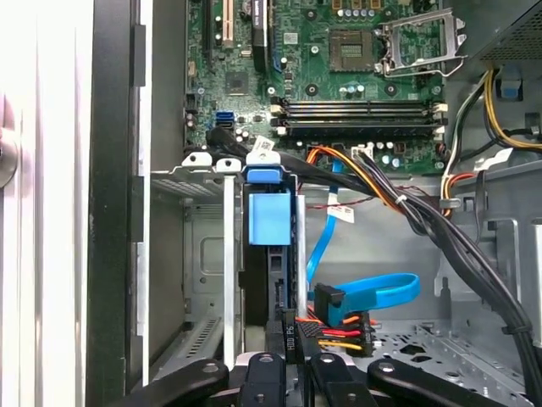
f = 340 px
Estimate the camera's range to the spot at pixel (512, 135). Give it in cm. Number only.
32.4
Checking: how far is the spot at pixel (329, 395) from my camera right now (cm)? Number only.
8.8
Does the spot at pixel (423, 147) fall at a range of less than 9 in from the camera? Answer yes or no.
No.
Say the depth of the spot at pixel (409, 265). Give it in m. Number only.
0.326
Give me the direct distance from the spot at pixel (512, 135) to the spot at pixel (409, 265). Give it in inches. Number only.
6.4
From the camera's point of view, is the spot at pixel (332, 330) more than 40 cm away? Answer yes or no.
No.
